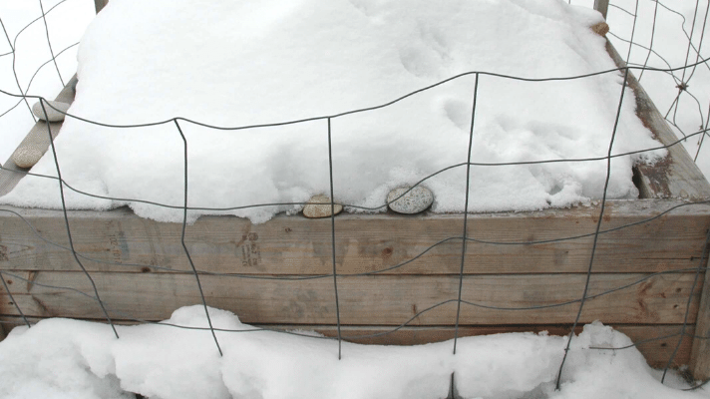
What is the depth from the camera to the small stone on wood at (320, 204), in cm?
128.2
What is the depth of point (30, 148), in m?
1.549
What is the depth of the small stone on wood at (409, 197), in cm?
127.8
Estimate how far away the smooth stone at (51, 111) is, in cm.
170.6
